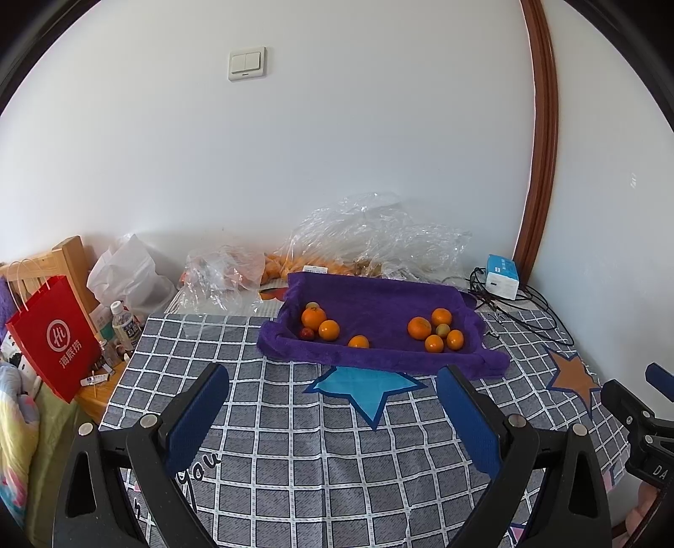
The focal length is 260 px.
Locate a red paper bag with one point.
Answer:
(51, 337)

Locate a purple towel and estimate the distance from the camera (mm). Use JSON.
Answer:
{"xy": [371, 304], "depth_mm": 510}

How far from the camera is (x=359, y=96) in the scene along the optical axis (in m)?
0.46

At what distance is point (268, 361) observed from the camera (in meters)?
0.38

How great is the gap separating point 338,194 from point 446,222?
295mm

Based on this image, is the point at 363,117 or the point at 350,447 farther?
the point at 363,117

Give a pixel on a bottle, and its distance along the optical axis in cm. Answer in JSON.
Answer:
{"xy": [124, 325], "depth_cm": 42.7}

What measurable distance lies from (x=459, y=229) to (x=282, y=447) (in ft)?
2.15

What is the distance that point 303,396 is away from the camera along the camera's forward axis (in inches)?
13.10

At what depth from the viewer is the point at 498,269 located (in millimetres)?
560

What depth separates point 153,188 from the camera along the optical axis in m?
0.53

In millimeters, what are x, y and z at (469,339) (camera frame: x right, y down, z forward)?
(236, 80, 401)

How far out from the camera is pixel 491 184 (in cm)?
56.7

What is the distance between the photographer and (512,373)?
1.138 ft

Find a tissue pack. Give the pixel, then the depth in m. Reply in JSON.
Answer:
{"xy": [501, 276], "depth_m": 0.534}

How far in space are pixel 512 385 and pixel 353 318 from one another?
31.0 centimetres

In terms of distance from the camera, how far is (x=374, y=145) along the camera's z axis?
0.52m

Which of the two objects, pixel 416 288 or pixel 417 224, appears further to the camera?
pixel 417 224

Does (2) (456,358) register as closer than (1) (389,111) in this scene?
Yes

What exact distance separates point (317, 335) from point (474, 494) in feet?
1.12

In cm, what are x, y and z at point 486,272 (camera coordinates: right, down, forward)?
(40.7, -5.4, 59.9)
